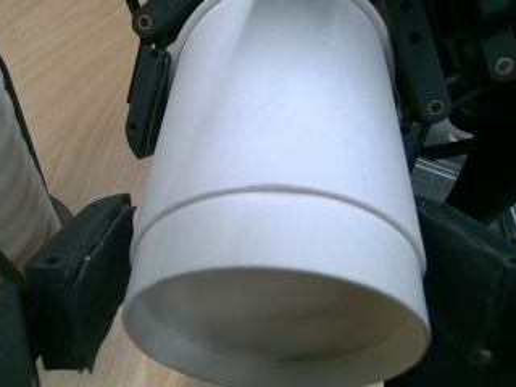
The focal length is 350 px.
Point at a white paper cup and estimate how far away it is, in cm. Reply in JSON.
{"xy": [265, 131], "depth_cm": 6.9}
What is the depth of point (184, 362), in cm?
8.9
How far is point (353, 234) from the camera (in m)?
0.06
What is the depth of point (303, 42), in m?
0.08
